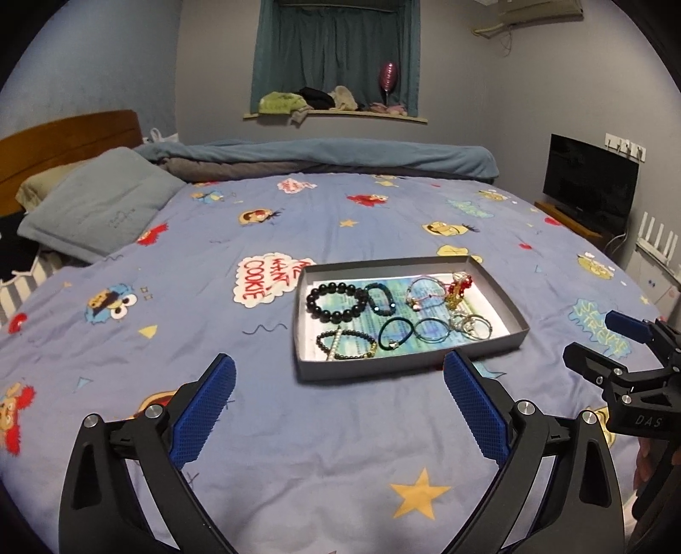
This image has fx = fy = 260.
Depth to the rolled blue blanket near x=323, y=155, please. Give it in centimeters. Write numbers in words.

One hundred eight centimetres.

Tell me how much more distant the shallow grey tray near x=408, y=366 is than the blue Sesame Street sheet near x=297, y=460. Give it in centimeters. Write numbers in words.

Eight centimetres.

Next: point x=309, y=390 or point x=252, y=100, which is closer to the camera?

Point x=309, y=390.

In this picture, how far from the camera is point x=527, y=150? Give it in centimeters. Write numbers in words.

One hundred forty-eight centimetres.

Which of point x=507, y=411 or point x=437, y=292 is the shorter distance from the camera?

Point x=507, y=411.

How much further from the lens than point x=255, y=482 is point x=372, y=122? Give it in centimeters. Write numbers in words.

One hundred eighty-four centimetres.

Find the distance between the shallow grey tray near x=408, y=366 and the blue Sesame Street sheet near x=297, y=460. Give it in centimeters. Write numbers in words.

Fifteen centimetres.

